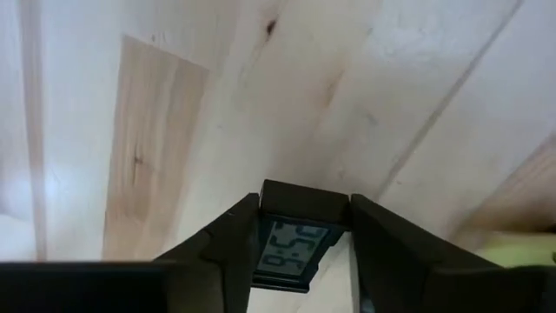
Query: What distance is point (49,223) from the camera at?
Result: about 17.5 cm
Query: What distance is point (212,188) from the camera at?
Result: about 14.7 cm
Query: What distance is point (232,60) from the camera at?
Result: about 11.5 cm
Query: What distance is point (302,56) from the camera at?
Result: about 11.2 cm
Query: What distance is point (490,89) from the camera at?
Result: about 10.9 cm
Query: What distance is point (418,177) from the camera at?
Result: about 13.0 cm
Query: What is the depth value of point (18,171)?
Result: about 15.7 cm
